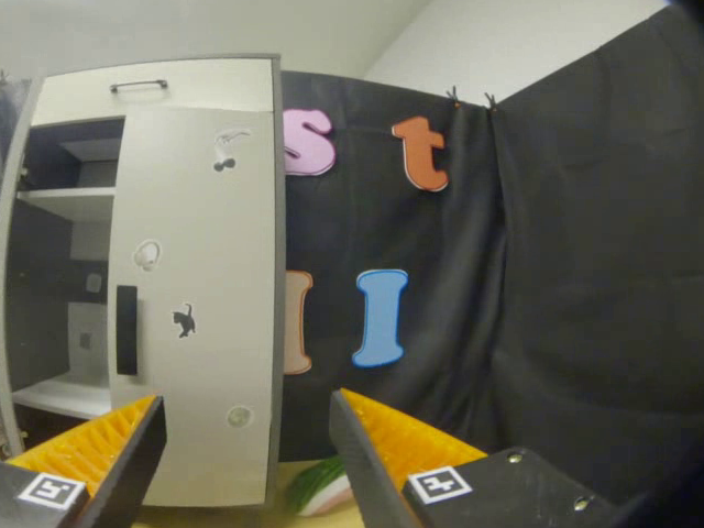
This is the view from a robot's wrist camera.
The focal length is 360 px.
The distance from the camera to the watermelon slice @ (325, 492) is 67cm.
The distance from the camera to the spot at pixel (360, 10) is 166cm.
The distance from the camera to the spot at pixel (194, 75) is 53cm.
The distance from the camera to the spot at pixel (30, 430) is 42cm.
The distance from the camera to the spot at pixel (138, 21) is 133cm.
The distance from the camera to the spot at pixel (73, 320) is 62cm.
Measured point to point, the spot at pixel (129, 360) and the watermelon slice @ (325, 492) are 58cm apart.
